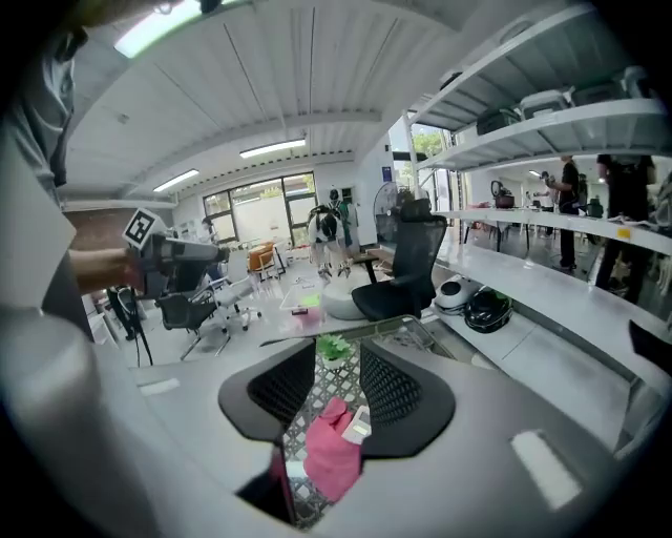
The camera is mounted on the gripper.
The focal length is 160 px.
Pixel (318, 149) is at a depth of 3.468 metres.
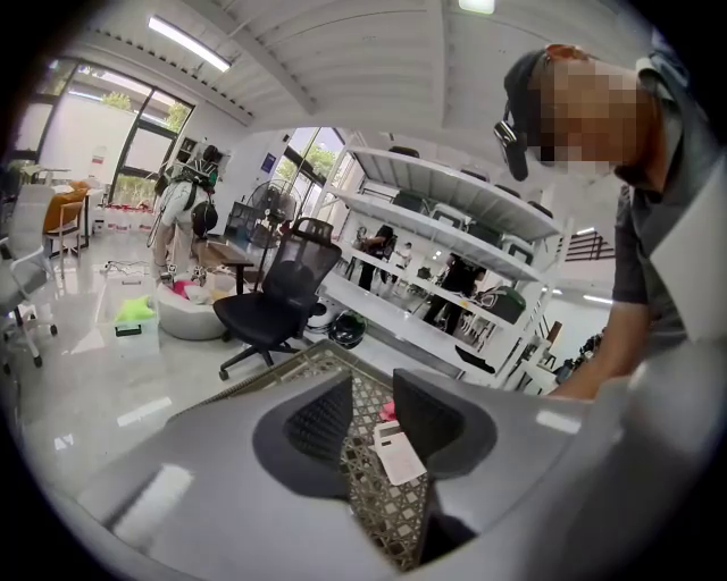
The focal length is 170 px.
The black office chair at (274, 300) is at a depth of 1.196 metres.
